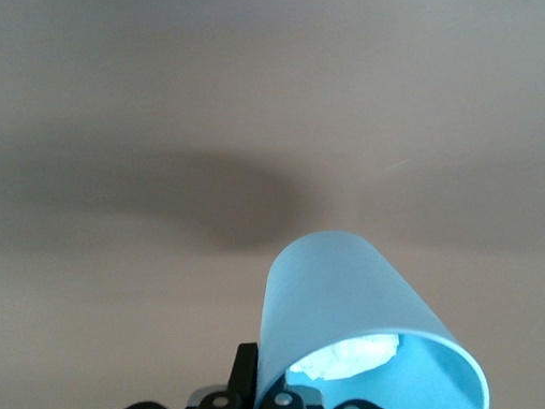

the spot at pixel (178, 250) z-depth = 297 millimeters
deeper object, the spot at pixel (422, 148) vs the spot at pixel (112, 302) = the spot at pixel (112, 302)
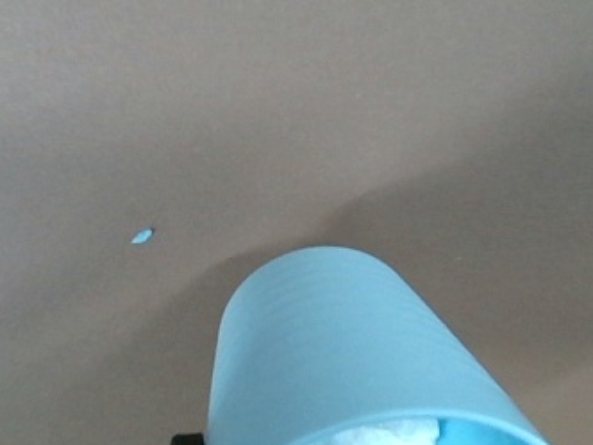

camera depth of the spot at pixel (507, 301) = 229 millimeters
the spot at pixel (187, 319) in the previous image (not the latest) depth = 339 millimeters
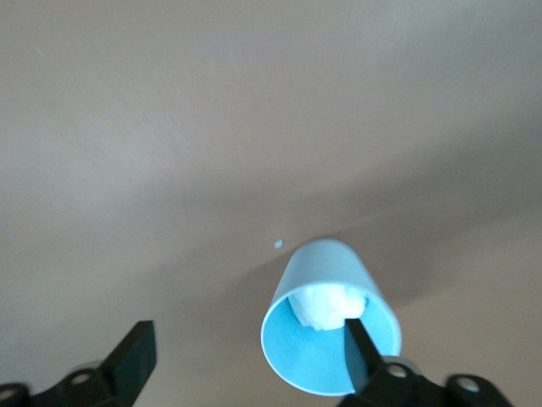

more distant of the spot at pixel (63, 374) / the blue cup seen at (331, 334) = the spot at pixel (63, 374)
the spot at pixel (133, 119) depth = 236 millimeters
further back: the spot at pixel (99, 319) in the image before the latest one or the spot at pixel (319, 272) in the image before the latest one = the spot at pixel (99, 319) in the image before the latest one
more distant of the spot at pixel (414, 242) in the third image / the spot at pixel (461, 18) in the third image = the spot at pixel (414, 242) in the third image
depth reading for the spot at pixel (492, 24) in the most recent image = 194 millimeters
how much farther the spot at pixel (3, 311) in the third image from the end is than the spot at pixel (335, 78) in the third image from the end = 126 millimeters
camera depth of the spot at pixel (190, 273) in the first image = 309 millimeters
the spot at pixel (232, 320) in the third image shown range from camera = 278 millimeters
